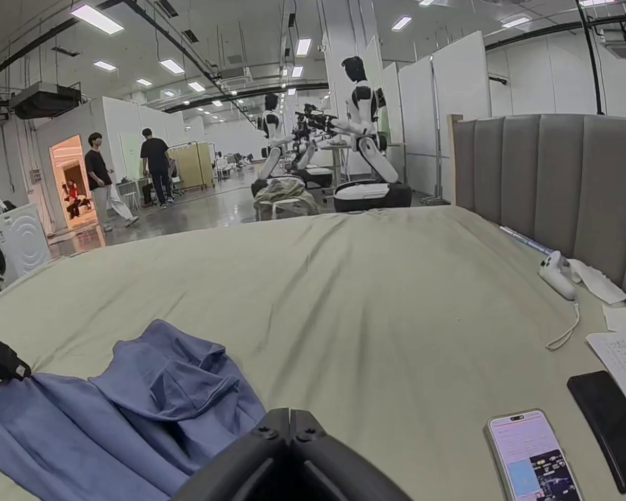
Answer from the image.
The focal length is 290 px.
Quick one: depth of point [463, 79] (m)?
2.347
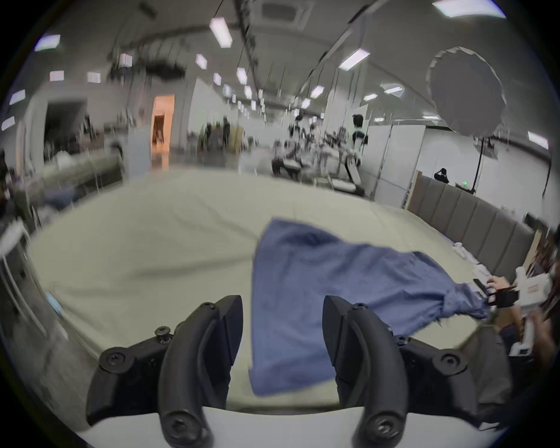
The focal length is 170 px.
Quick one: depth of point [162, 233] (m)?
0.355
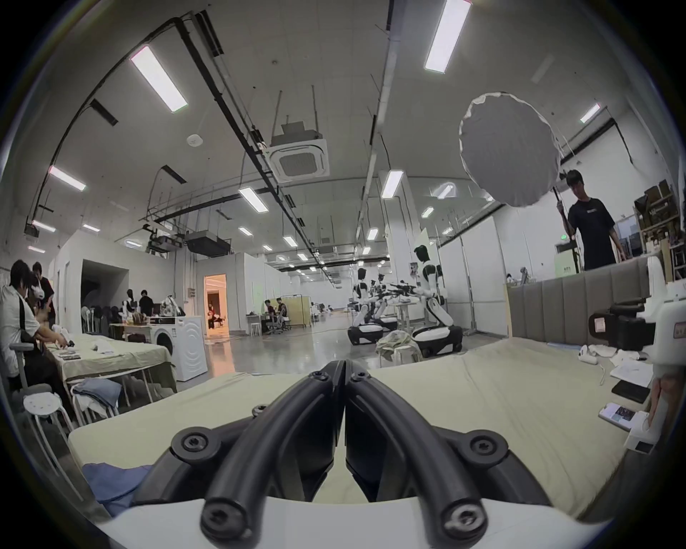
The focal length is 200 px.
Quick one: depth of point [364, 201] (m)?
6.900
